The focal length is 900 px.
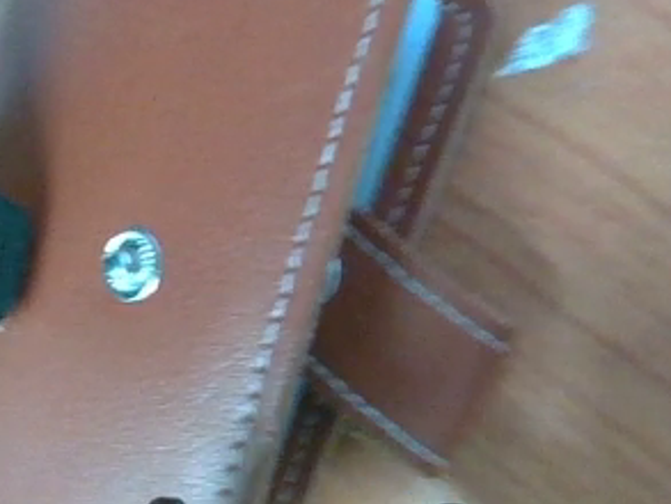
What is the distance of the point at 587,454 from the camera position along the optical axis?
114 mm

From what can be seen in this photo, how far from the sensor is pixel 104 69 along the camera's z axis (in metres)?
0.115

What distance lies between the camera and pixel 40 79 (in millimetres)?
121

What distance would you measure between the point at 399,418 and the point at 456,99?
43mm

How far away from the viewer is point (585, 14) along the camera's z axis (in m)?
0.117

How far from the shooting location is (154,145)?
11.0 cm

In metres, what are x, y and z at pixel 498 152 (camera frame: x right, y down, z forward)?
(0.022, -0.013, 0.121)

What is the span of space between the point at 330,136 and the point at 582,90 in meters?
0.038

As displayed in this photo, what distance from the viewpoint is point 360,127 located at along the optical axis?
3.84 inches

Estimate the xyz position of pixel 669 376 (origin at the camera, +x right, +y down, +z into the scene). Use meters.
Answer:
(0.041, 0.015, 0.111)

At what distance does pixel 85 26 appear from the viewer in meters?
0.117

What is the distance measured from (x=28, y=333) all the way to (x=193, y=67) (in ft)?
0.136

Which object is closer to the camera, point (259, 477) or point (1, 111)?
point (259, 477)

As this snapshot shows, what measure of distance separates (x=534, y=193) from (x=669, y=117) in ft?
0.062

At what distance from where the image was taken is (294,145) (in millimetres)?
101

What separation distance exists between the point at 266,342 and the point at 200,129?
27 mm

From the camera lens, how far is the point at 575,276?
11.6 cm

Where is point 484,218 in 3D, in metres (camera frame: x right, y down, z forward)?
(0.020, -0.004, 0.121)

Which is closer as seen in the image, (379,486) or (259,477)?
(259,477)

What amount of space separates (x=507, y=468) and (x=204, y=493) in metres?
0.040
